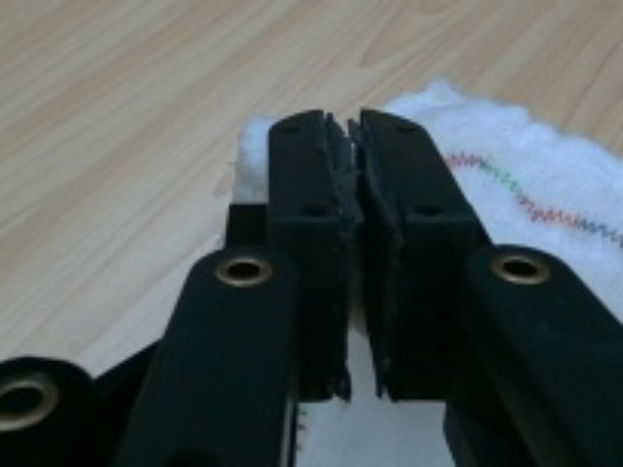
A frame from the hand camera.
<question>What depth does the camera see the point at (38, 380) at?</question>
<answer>Maybe 6.5 centimeters.</answer>
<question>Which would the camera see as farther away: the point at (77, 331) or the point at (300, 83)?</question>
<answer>the point at (300, 83)</answer>
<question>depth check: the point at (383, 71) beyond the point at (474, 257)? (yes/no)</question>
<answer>Yes.</answer>
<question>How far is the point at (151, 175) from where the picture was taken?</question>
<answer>That's 21.7 centimeters.</answer>
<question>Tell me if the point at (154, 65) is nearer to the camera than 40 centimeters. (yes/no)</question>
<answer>Yes.</answer>
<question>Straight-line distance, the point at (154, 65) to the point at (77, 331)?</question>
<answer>Estimated: 10.7 centimeters.</answer>
